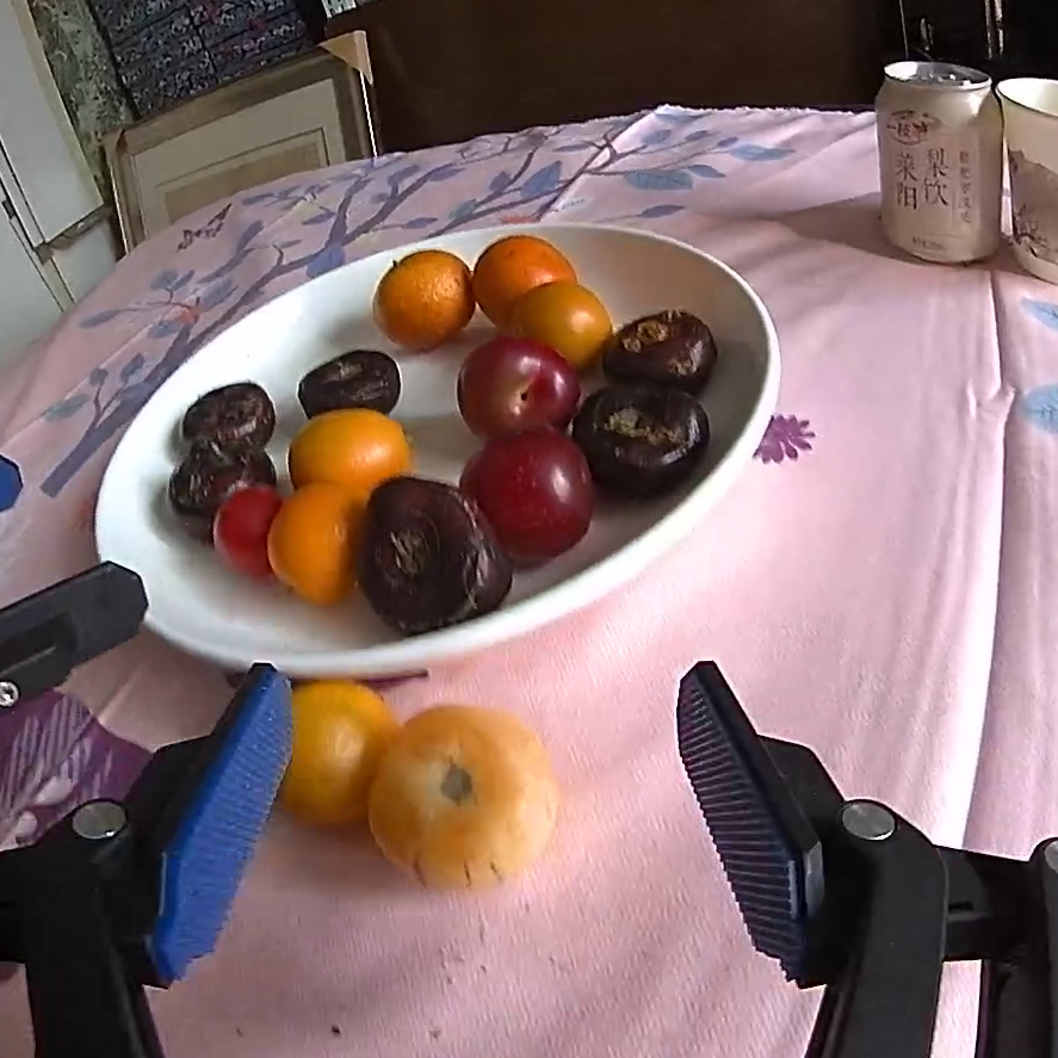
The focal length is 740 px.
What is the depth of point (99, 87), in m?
1.30
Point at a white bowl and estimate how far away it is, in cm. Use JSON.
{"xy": [267, 340], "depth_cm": 34.3}
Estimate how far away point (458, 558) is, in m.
0.18
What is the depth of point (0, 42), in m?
1.04
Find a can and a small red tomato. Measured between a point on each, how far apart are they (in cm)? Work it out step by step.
Can: pixel (936, 113), depth: about 24.6 cm
Small red tomato: pixel (241, 523), depth: about 22.6 cm
Difference in the image plane: about 32.5 cm
Depth difference = 24.6 - 22.6 = 2.0 cm
Straight-line distance = sqrt(difference in the image plane^2 + depth difference^2) = sqrt(32.5^2 + 2.0^2) = 32.6 cm
